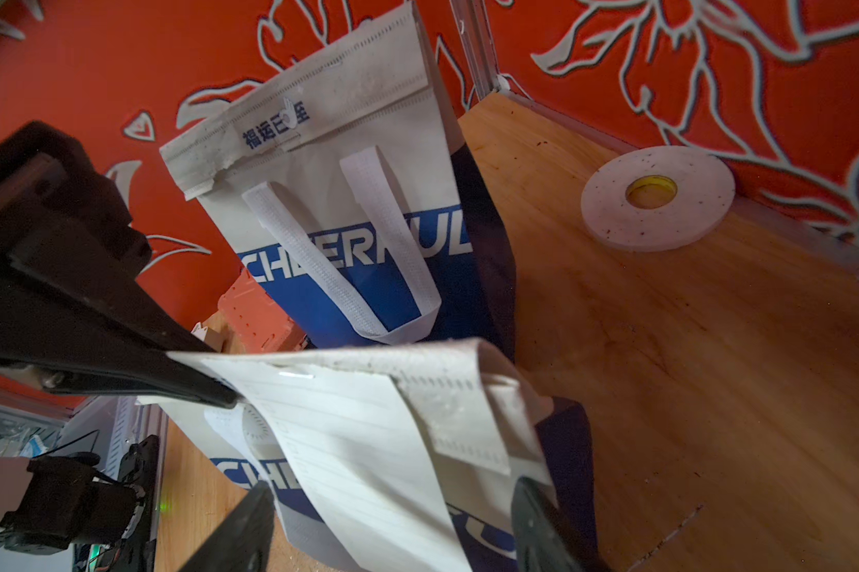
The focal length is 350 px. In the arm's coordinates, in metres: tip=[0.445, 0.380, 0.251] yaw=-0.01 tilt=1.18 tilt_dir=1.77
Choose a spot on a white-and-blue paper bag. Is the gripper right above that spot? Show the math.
White-and-blue paper bag: pixel (392, 359)
Spot straight below the gripper: (420, 509)
Error right in the image ≈ 0.016 m (as if seen from straight overhead; perspective puts the point's pixel left of the landing spot)
Error up in the image ≈ 0.018 m
Image right, in the arm's axes = (cos(yaw), sin(yaw)) = (cos(-0.01), sin(-0.01)) = (1.000, -0.010)
Image up, in the arm's axes = (-sin(yaw), cos(yaw)) = (0.010, 1.000)
Move = error right × image right + error up × image up = 0.016 × (1.000, -0.010) + 0.018 × (0.010, 1.000) = (0.016, 0.018) m
Target = tip + move = (0.445, 0.380) + (0.016, 0.018) = (0.461, 0.398) m
Distance to move = √(0.016² + 0.018²) = 0.024 m
Lined up (within 0.02 m)? 0.024 ≥ 0.02, so no
